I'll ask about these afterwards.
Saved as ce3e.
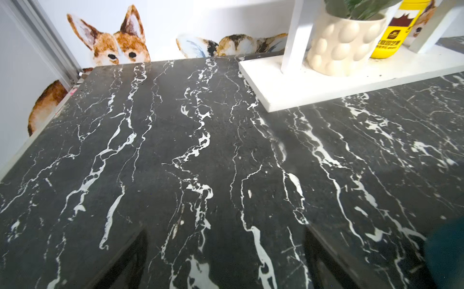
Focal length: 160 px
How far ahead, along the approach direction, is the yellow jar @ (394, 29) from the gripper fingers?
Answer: 11.4 inches
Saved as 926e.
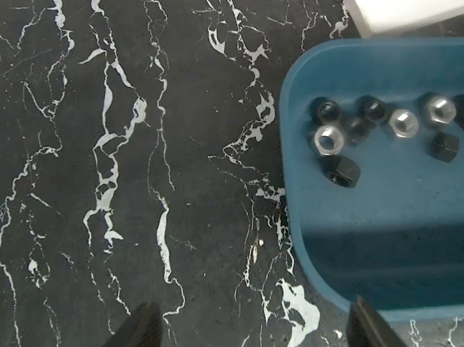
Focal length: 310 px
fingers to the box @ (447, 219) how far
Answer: 8.6 inches
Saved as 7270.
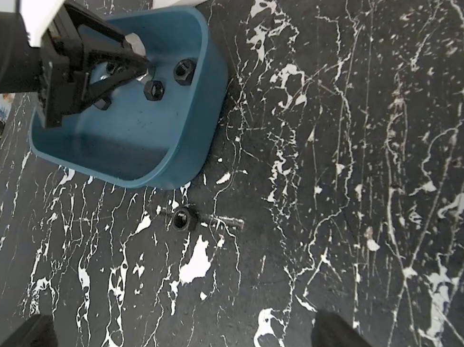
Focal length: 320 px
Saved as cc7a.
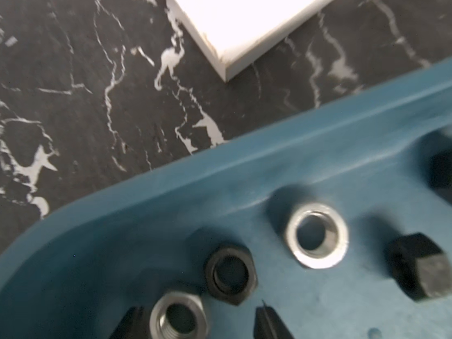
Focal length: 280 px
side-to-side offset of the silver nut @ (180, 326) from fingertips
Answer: left 0.4 inches
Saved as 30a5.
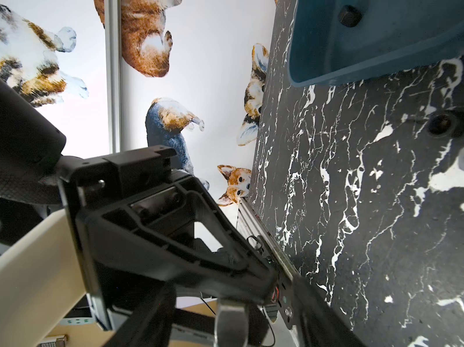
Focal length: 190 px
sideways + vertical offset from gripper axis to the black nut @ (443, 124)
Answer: right 6.9 inches; up 2.0 inches
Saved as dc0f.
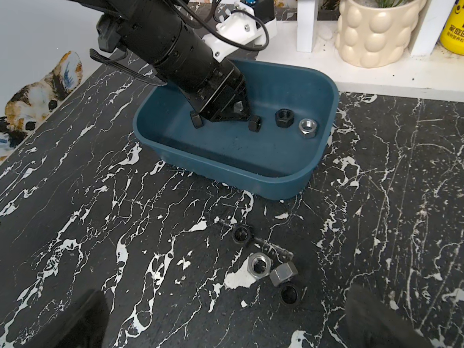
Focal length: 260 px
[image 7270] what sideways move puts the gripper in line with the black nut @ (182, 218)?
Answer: left 0.2 inches
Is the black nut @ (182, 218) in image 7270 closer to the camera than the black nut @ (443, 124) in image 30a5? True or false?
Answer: false
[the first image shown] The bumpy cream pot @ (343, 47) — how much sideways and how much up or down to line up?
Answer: right 7.5 inches; up 3.7 inches
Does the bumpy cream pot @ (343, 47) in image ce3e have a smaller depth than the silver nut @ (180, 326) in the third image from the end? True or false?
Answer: false
